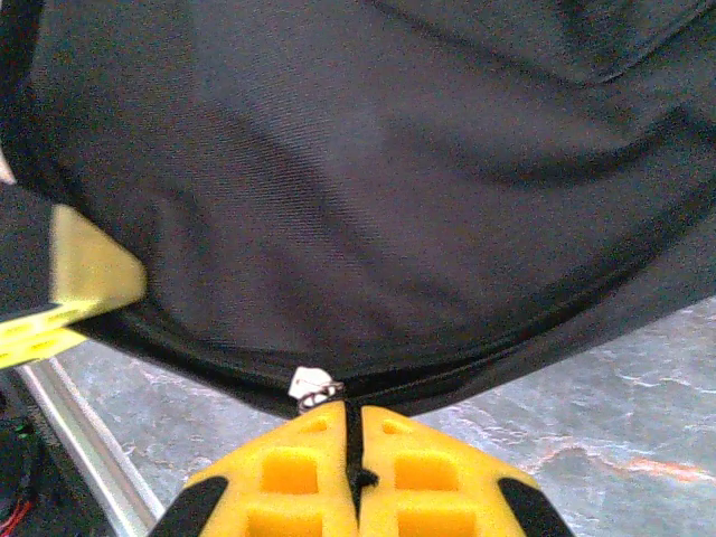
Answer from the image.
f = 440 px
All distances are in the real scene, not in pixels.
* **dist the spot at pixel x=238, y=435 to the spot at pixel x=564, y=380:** 17 centimetres
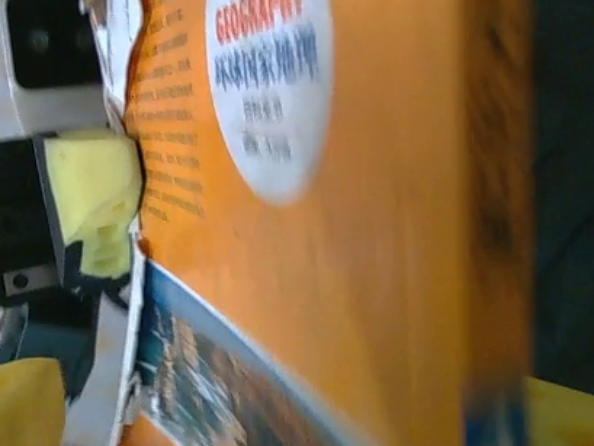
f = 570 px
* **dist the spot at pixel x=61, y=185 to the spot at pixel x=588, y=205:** 33 centimetres
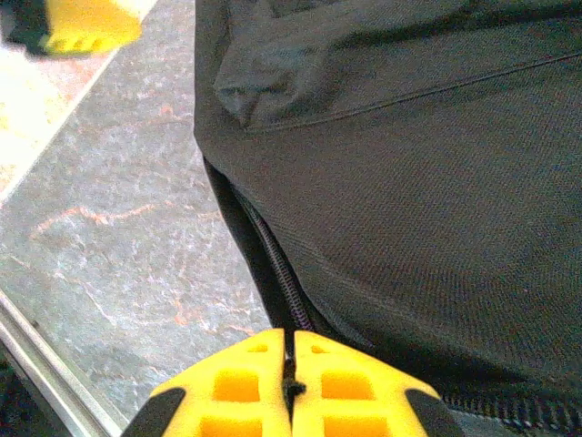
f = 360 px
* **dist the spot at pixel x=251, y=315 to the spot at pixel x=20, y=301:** 29 centimetres
